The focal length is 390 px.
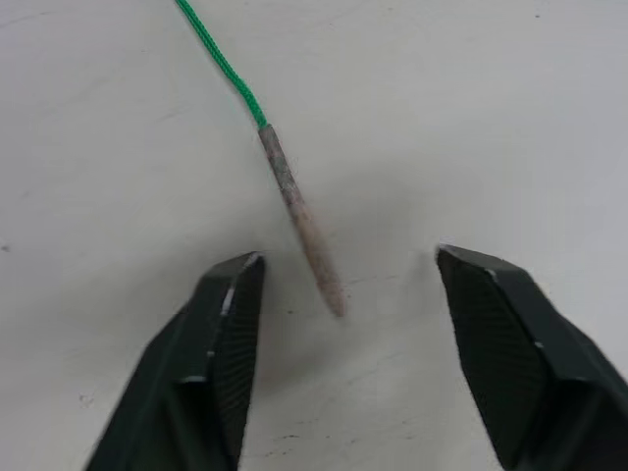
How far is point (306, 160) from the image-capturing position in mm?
106

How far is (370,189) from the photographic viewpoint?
0.108 metres

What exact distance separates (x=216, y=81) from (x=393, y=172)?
0.056 meters

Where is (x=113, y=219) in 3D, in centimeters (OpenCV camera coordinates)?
(-5.1, -0.3, 9.8)

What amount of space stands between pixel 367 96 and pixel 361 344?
7.1 cm

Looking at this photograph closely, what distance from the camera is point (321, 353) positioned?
0.101m

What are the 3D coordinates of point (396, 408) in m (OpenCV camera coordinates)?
(0.022, 0.047, 0.103)

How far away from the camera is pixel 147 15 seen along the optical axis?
10.3 cm

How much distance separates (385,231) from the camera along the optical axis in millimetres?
107

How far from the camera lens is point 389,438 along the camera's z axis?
0.333 ft

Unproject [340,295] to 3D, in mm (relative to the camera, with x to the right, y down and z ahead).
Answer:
(7, 17, 103)

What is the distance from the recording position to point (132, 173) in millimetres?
100

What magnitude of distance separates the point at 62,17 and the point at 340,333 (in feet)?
0.366

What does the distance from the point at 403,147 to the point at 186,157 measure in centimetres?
6.1

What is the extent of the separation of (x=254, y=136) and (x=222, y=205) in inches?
0.82

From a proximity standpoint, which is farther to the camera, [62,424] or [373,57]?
[373,57]

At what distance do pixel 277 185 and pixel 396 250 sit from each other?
0.038 metres

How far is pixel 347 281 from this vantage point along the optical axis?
0.104 m

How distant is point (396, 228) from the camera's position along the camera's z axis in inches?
4.24

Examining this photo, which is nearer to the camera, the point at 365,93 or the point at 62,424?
the point at 62,424
